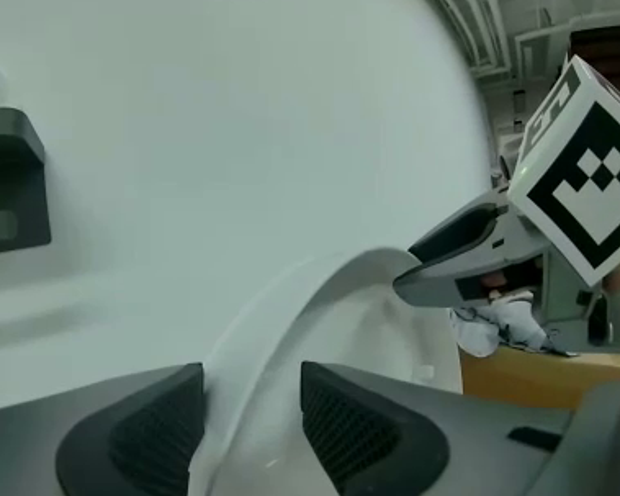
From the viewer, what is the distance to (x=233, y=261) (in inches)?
12.10

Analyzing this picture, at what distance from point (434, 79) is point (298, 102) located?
1.045m

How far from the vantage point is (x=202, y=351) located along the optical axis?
0.279 meters

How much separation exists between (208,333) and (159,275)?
0.100 metres

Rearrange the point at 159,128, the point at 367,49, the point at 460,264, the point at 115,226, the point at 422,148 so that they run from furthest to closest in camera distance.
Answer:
the point at 422,148
the point at 367,49
the point at 159,128
the point at 115,226
the point at 460,264

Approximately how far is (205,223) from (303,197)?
0.572 feet

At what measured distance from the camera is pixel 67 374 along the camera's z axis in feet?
0.530

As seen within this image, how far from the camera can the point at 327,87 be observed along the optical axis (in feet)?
1.444

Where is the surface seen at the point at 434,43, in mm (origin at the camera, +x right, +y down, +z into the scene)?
(775, -1143, 1161)

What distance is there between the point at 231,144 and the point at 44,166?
0.219m

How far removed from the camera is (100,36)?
0.159 m

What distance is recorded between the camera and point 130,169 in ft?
0.677

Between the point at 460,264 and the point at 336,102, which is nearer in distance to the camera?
the point at 460,264

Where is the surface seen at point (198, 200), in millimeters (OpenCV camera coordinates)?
(-129, -57, 268)

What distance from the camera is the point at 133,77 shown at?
0.196 m

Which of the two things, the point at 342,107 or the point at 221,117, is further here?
the point at 342,107

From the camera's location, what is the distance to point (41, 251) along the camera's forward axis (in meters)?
0.146

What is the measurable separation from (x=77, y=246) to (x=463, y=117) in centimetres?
198.4

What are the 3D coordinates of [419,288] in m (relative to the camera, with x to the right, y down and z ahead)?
(0.079, 0.029, 0.177)

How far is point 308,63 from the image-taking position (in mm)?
400

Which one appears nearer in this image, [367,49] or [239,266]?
[239,266]

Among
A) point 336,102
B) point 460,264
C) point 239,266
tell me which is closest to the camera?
point 460,264

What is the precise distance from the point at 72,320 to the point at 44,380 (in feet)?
0.256
